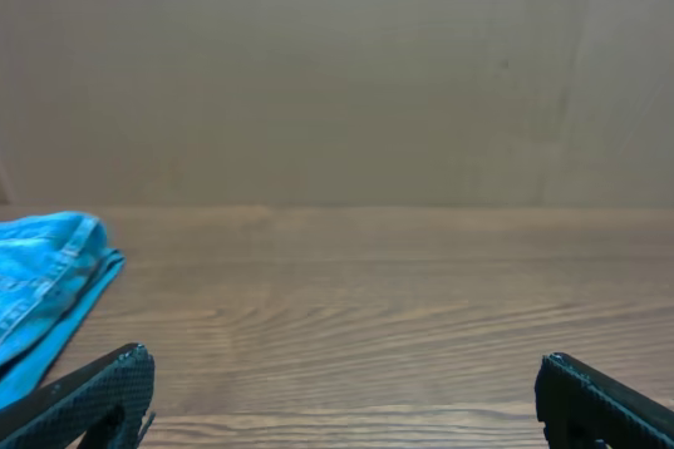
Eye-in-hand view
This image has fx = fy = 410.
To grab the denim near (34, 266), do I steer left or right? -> Left!
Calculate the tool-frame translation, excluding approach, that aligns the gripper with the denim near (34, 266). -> The gripper should go 0.279m to the left and 0.120m down.
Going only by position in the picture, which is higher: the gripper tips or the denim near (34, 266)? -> In the picture, the denim near (34, 266) appears higher than the gripper tips.
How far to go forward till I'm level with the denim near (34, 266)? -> 0.233m in the pointing direction.
